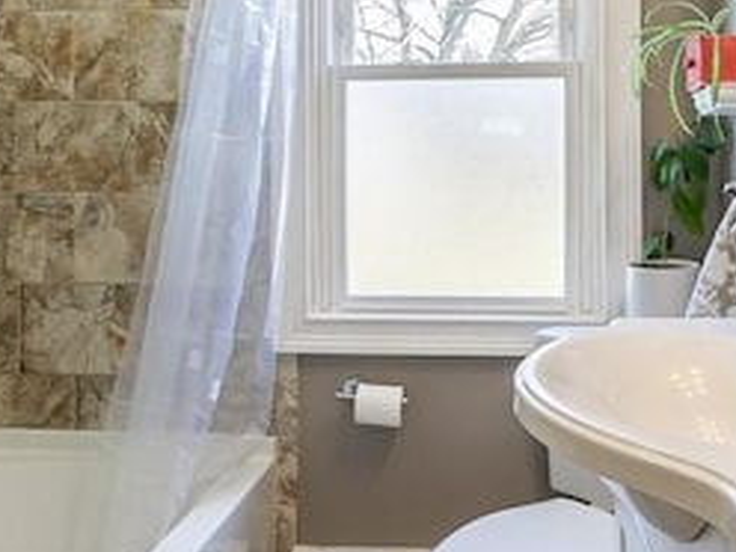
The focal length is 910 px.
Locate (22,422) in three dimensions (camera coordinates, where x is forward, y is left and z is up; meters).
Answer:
(2.53, 0.90, -0.37)

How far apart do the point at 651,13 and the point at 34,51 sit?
1.61 metres

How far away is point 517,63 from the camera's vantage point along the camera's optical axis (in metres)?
2.32

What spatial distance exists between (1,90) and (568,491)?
178 centimetres

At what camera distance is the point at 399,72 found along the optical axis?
2.38m

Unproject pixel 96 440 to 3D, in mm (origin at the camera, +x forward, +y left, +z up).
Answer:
(2469, 691, -410)

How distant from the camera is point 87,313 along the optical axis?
2.49m

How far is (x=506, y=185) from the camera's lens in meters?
2.38

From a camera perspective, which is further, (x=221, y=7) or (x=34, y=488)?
(x=34, y=488)

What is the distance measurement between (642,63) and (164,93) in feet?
4.02

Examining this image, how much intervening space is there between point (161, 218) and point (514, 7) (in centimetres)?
105

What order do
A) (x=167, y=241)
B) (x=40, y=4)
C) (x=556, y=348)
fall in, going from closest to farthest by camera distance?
(x=556, y=348), (x=167, y=241), (x=40, y=4)

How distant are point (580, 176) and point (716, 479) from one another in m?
1.69

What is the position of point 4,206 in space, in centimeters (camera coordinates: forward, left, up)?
(249, 96, 20)

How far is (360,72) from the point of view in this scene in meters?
2.39

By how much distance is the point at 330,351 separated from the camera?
7.72 feet

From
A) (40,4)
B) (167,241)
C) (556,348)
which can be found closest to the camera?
(556,348)

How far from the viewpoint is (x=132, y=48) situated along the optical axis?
7.85 ft

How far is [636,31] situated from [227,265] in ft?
3.72

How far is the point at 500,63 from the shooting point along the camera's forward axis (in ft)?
7.63

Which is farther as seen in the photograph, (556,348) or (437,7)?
(437,7)

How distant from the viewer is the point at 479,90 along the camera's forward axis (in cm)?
236

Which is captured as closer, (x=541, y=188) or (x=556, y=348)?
(x=556, y=348)
